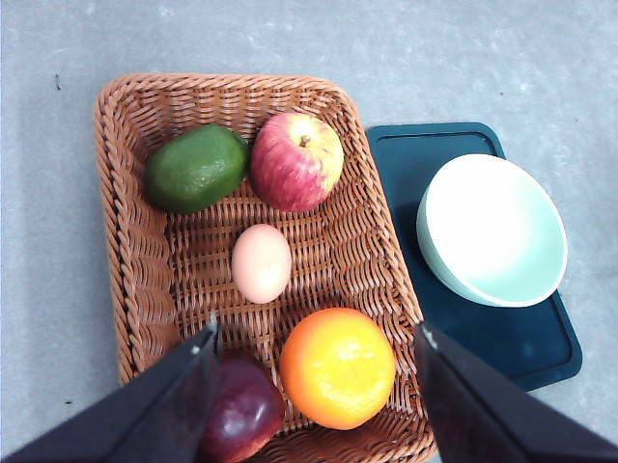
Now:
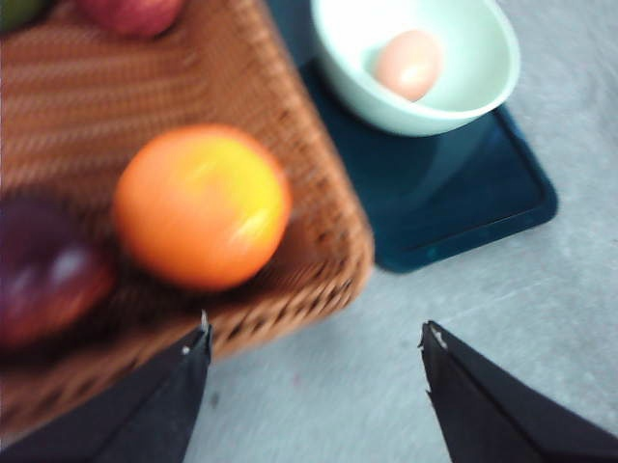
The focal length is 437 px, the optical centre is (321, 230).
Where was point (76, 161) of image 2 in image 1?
[244, 308]
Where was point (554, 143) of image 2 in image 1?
[585, 305]
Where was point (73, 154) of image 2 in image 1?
[242, 302]
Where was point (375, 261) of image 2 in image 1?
hidden
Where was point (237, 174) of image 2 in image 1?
[367, 357]
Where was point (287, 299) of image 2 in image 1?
[391, 454]
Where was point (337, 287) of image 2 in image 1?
[424, 448]
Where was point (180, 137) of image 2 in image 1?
[331, 323]
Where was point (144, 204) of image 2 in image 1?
[308, 373]
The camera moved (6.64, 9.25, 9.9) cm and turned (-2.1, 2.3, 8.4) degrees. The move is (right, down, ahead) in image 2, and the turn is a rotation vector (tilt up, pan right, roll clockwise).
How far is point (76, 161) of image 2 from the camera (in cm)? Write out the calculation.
In image 1: (244, 308)
Lens distortion: small
Corrected for the turn = (244, 308) rotated by (2.1, -2.3, -8.4) degrees = (237, 304)
Parallax in x = 237 − 76 = 161 px
Pixels from centre = 237 − 321 = -84 px
Depth = (focal length × move right − pixels from centre × move ahead) ÷ parallax = (437 × 6.64 − (-84) × 9.9) ÷ 161 = (2901.68 − (-831.6)) ÷ 161 = 3733.28 ÷ 161 = 23.2 cm
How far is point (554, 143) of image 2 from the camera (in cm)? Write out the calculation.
In image 1: (585, 305)
Lens distortion: small
Corrected for the turn = (585, 305) rotated by (2.1, -2.3, -8.4) degrees = (567, 250)
Parallax in y = 250 − 143 = 107 px
Pixels from centre = 250 − 230 = 20 px
Depth = (focal length × move down − pixels from centre × move ahead) ÷ parallax = (437 × 9.25 − 20 × 9.9) ÷ 107 = (4042.25 − 198) ÷ 107 = 3844.25 ÷ 107 = 35.9 cm
